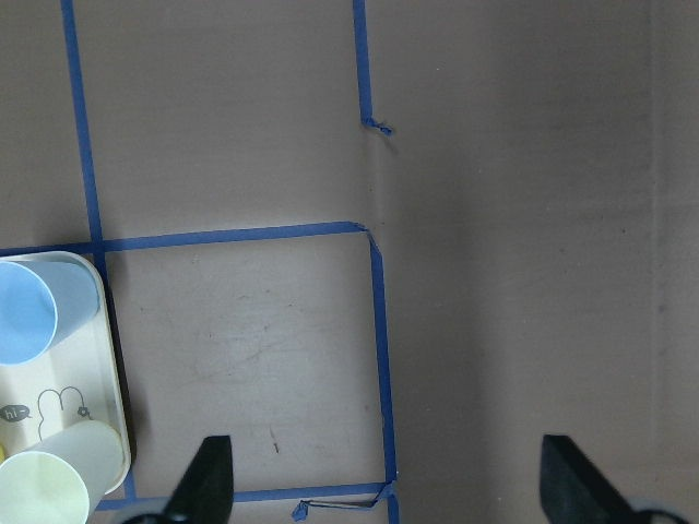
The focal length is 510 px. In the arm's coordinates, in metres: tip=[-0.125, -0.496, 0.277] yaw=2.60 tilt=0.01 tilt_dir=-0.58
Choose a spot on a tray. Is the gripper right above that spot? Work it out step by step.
Tray: pixel (63, 388)
Where the gripper would land: (371, 295)
Gap right in the picture ≈ -0.277 m
Gap up in the picture ≈ -0.081 m
Picture right, in the arm's axes = (cos(yaw), sin(yaw)) = (cos(2.60), sin(2.60)) = (-0.857, 0.516)
Picture up, in the arm's axes = (-sin(yaw), cos(yaw)) = (-0.516, -0.857)
Move = gap right * picture right + gap up * picture up = -0.277 * (-0.857, 0.516) + (-0.081) * (-0.516, -0.857) = (0.279, -0.074) m
Target = tip + move = (-0.125, -0.496) + (0.279, -0.074) = (0.154, -0.570) m
Length of the move = sqrt(0.279^2 + (-0.074)^2) = 0.289 m
Lined up (within 0.02 m)? 0.289 >= 0.02, so no
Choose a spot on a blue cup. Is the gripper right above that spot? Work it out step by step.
Blue cup: pixel (39, 302)
Where the gripper would land: (371, 295)
Gap right in the picture ≈ -0.285 m
Gap up in the picture ≈ -0.001 m
Picture right, in the arm's axes = (cos(yaw), sin(yaw)) = (cos(2.60), sin(2.60)) = (-0.857, 0.516)
Picture up, in the arm's axes = (-sin(yaw), cos(yaw)) = (-0.516, -0.857)
Move = gap right * picture right + gap up * picture up = -0.285 * (-0.857, 0.516) + (-0.001) * (-0.516, -0.857) = (0.245, -0.146) m
Target = tip + move = (-0.125, -0.496) + (0.245, -0.146) = (0.120, -0.642) m
Length of the move = sqrt(0.245^2 + (-0.146)^2) = 0.285 m
Lined up (within 0.02 m)? 0.285 >= 0.02, so no
